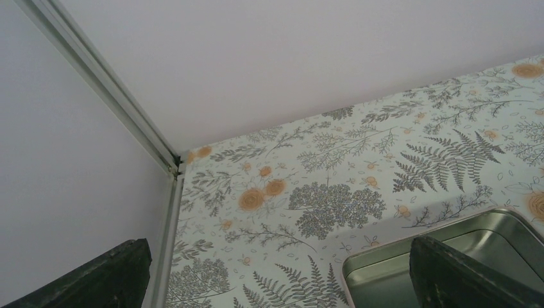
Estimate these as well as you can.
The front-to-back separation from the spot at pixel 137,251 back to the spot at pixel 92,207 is 0.27 meters.
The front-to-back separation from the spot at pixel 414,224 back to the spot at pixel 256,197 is 0.09 meters.
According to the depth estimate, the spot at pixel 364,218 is 0.36 meters from the camera.
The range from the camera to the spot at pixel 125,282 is 0.08 meters.
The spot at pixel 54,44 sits 0.36 meters from the camera.
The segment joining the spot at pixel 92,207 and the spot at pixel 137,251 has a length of 0.33 meters.
